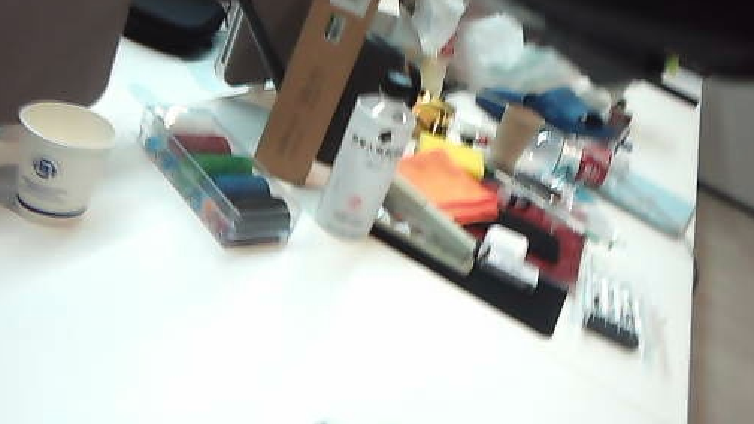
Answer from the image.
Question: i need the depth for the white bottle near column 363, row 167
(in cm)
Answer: It's about 70.4 cm away.

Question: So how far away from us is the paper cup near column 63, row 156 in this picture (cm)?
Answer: The depth is 53.7 cm.

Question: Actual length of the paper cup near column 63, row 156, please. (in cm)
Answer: 9.8 cm.

